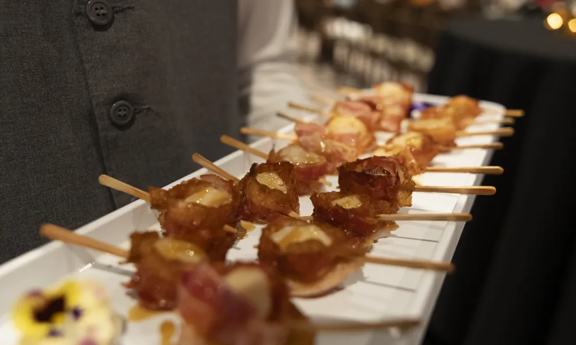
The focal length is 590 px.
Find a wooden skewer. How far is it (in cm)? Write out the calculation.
Location: (412, 218)
Endpoints: (290, 214), (471, 218)
Size in the image = √((471 − 290)² + (218 − 214)²) = 181 px
True size ≈ 8.6 cm
Depth = focal length × true size ÷ size in the image = 590 × 8.6 ÷ 181 = 28.0 cm
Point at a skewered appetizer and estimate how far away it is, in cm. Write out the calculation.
Location: (310, 254)
Endpoints: (259, 244), (360, 265)
Size in the image = √((360 − 259)² + (265 − 244)²) = 103 px
True size ≈ 4.4 cm
Depth = focal length × true size ÷ size in the image = 590 × 4.4 ÷ 103 = 25.2 cm
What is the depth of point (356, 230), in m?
0.285
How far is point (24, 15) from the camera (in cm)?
30.8
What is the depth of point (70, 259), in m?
0.253
